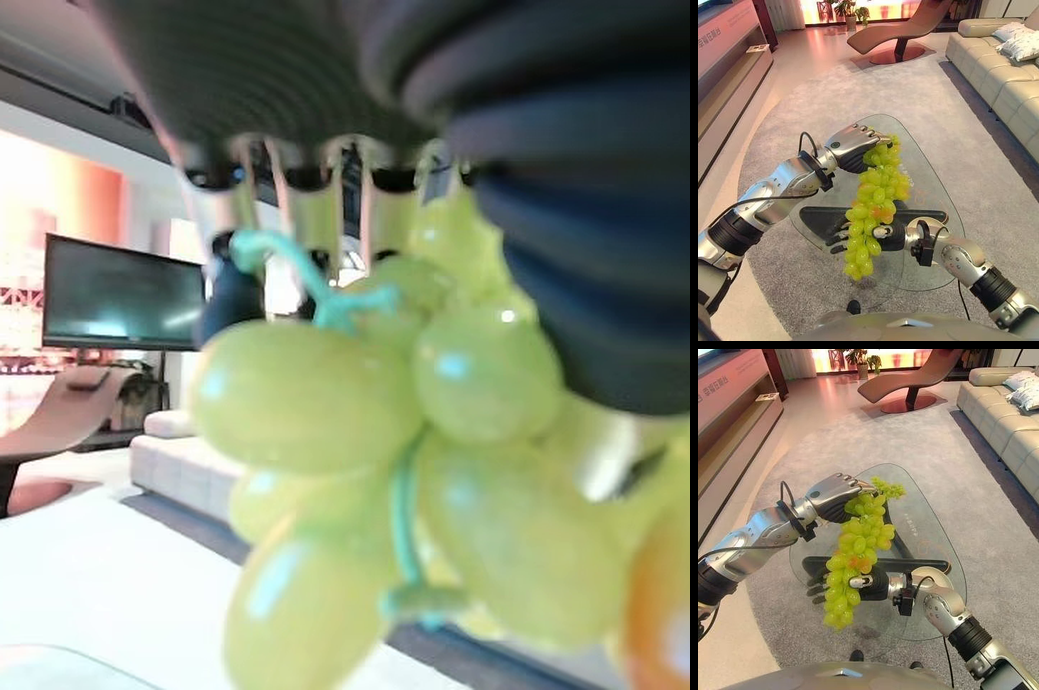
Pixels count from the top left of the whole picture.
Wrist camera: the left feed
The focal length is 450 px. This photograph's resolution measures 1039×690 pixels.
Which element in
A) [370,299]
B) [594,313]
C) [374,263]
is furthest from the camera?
[374,263]

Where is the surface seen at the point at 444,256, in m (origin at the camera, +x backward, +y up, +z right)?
(-0.096, 0.019, 0.022)

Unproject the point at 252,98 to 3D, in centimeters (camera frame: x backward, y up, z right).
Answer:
(-6.5, 3.5, -1.3)

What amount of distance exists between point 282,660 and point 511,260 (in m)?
0.064

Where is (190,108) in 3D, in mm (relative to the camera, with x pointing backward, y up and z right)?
(-68, 35, -22)

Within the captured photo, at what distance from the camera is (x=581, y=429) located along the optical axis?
0.059m

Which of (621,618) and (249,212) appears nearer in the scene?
(621,618)

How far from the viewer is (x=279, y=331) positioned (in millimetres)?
67

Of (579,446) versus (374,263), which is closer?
(579,446)

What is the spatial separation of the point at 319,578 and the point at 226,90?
0.070 meters

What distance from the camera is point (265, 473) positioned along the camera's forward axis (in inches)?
3.03

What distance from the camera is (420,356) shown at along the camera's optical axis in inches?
2.38

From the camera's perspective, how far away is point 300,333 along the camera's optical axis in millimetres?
67

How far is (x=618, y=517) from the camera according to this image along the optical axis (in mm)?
66

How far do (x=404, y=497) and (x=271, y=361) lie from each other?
0.028 metres

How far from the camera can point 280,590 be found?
0.212ft

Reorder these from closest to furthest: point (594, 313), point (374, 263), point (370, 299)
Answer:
point (594, 313) < point (370, 299) < point (374, 263)

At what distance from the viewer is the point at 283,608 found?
0.208 feet

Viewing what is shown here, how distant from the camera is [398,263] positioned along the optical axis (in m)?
0.091

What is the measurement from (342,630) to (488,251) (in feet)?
0.246

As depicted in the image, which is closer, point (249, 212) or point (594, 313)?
point (594, 313)

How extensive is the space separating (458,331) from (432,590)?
0.036 metres

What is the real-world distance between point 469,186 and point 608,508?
49mm
